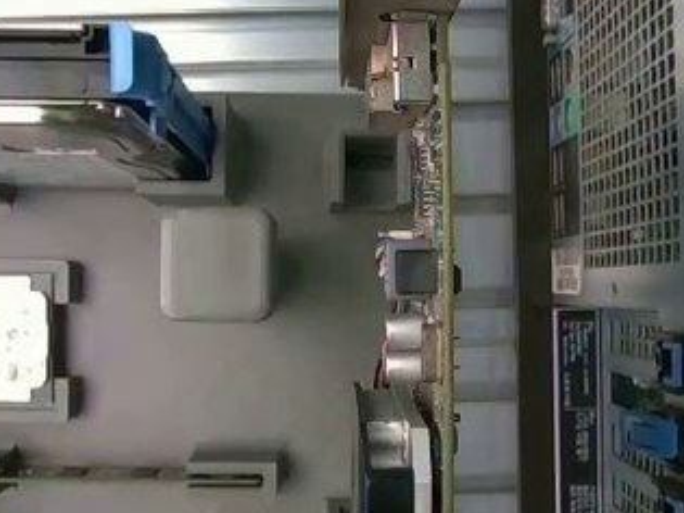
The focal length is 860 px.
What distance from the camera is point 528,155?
1.143 ft

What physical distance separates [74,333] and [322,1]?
0.175m

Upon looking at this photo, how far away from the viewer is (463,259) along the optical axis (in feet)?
1.203

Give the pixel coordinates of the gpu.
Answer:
(431, 292)

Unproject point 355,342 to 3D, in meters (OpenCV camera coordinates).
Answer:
(0.006, 0.037, 0.361)

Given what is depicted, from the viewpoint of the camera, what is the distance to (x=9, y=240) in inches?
14.08

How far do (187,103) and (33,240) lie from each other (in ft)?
0.411

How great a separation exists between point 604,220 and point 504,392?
0.106m

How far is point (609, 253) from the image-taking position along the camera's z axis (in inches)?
11.11

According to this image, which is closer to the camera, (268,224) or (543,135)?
(268,224)

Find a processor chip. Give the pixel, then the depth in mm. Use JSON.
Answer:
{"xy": [1, 342], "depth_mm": 341}

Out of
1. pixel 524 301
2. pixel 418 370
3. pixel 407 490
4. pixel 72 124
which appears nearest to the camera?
pixel 407 490

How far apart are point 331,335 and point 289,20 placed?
0.135 meters

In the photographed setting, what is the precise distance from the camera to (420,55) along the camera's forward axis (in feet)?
0.498

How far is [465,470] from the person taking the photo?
364 mm

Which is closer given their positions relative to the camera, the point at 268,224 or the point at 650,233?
the point at 268,224

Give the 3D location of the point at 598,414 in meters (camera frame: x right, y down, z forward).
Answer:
(0.105, 0.064, 0.345)

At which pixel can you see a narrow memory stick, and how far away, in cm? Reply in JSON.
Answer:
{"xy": [96, 472], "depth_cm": 35.1}

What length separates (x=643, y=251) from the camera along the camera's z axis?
0.252 meters

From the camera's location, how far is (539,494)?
0.345m
